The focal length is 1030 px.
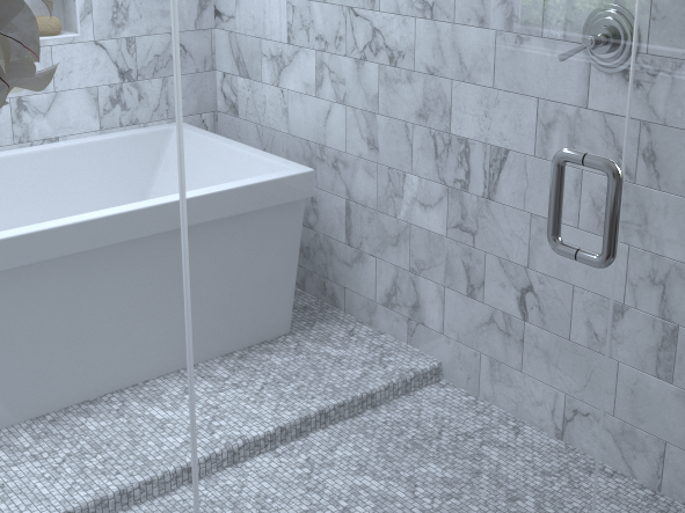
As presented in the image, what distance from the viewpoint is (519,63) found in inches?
167

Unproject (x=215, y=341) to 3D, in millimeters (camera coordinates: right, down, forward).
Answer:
(-504, 332, 4089)

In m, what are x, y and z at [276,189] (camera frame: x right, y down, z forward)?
(-0.28, -0.28, 4.30)

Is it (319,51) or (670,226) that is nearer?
(670,226)

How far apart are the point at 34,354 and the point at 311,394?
106 cm

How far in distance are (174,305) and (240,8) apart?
173cm

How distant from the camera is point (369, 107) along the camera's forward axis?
4.50m

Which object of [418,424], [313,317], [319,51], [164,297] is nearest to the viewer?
[418,424]

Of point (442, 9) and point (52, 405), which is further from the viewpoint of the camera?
point (442, 9)

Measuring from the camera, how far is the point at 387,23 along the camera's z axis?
4542 mm

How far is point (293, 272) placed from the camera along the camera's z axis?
4.28 m

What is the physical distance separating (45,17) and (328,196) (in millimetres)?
1672

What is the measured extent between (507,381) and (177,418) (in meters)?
1.24

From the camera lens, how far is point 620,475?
3.94m

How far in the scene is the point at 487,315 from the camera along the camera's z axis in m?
4.02

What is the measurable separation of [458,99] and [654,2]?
2.96 feet

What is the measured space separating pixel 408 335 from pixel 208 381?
32.5 inches

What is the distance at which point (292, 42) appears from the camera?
4.81 m

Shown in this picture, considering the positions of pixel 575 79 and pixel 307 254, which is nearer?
pixel 575 79

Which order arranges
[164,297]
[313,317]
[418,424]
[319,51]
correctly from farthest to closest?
1. [319,51]
2. [313,317]
3. [164,297]
4. [418,424]

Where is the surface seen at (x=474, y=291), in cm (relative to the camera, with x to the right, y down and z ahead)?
(52, 14, 405)

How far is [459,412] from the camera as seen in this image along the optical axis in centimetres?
388

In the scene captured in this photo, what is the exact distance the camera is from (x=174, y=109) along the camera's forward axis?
4995 millimetres
